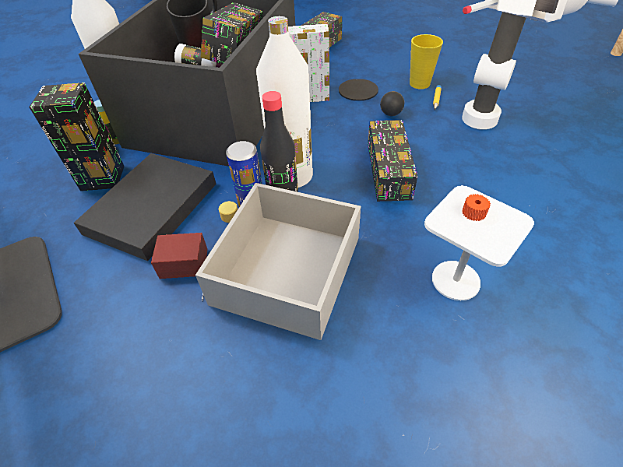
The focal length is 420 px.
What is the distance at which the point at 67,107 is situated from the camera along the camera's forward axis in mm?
723

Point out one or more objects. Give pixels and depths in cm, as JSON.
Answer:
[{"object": "box", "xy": [227, 30], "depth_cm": 81.4}, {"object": "coaster", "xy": [358, 89], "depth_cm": 108.3}, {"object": "gear", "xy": [476, 207], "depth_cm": 56.5}]

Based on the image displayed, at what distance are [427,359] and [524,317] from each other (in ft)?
0.57

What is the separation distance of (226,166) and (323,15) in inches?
25.68

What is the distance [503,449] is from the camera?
520 millimetres

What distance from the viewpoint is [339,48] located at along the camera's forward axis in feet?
4.09

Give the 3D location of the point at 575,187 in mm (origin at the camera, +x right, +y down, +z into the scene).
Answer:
(522, -91, 824)

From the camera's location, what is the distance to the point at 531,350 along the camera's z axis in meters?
0.60

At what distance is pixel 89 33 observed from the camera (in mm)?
876

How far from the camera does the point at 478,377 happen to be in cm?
58.0

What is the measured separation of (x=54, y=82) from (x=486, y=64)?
3.700ft

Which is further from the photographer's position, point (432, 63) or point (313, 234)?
point (432, 63)

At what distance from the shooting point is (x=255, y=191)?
73.2 centimetres

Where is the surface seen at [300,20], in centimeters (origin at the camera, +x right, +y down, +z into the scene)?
(-3.8, -71.0, 139.0)

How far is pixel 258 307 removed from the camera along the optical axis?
24.29 inches

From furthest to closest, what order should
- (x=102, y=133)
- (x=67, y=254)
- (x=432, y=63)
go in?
(x=432, y=63)
(x=102, y=133)
(x=67, y=254)

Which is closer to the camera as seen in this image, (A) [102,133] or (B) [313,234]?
(B) [313,234]

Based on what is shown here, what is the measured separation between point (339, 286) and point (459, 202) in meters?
0.23
